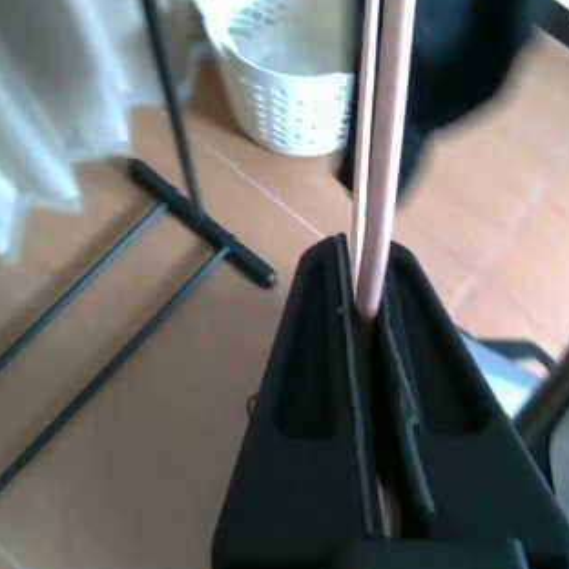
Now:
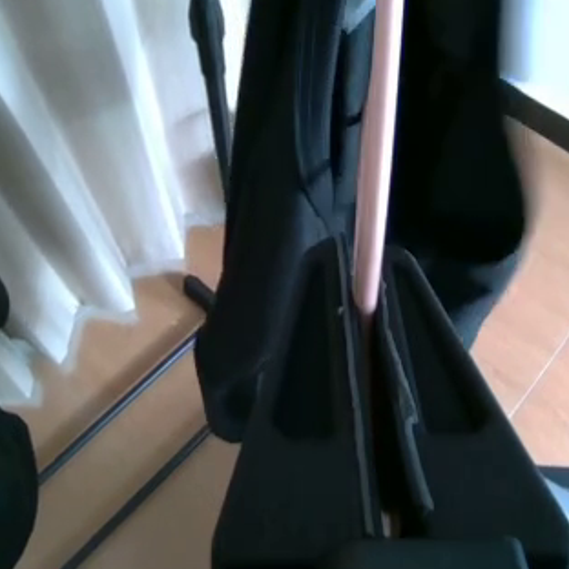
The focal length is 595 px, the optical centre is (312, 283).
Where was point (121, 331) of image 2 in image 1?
[65, 219]
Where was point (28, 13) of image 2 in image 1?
out of view
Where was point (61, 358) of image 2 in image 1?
[3, 248]
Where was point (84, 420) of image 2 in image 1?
[34, 311]
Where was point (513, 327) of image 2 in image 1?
[468, 207]
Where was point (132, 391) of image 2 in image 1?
[81, 280]
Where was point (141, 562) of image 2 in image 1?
[102, 444]
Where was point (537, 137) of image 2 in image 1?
hidden
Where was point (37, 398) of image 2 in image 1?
out of view
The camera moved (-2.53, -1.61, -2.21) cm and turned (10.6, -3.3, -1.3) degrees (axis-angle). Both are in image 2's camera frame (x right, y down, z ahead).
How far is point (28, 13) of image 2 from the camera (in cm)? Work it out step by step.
Same point in image 1: out of view, so can't triangulate
Estimated depth ≈ 67.6 cm
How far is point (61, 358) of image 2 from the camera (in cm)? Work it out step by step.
Same point in image 1: (3, 248)
Lens distortion: small
Corrected for the turn = (3, 248) rotated by (-10.6, 3.3, 1.3) degrees = (44, 351)
Parallax in x = 44 - 61 = -17 px
Pixels from centre = 44 - 312 = -268 px
Depth = (focal length · move right - pixels from centre · move ahead) / parallax = (595 · (-2.53) - (-268) · (-2.21)) / (-17) = (-1505.35 - 592.28) / (-17) = -2097.63 / (-17) = 123.4 cm
